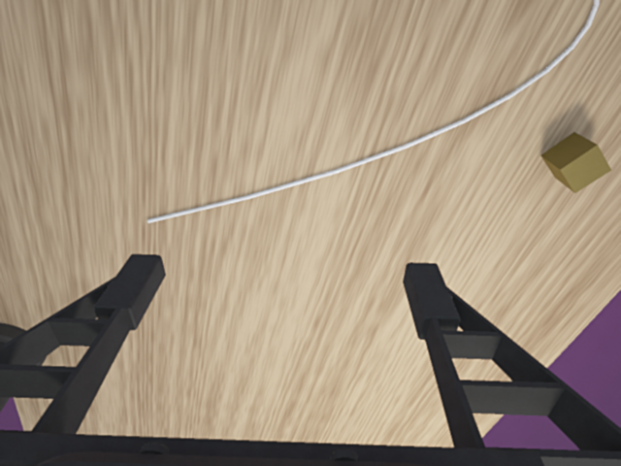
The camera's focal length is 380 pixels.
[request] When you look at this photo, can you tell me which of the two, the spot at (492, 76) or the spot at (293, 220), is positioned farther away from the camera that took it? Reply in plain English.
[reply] The spot at (293, 220) is deeper.
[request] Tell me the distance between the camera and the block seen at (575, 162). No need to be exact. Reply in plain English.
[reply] 13 inches.
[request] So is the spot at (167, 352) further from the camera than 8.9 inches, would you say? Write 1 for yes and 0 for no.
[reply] 1
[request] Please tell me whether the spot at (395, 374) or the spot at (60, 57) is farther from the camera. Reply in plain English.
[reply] The spot at (395, 374), by depth.
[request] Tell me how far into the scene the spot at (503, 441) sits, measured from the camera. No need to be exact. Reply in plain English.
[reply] The camera is 88 inches from the spot at (503, 441).
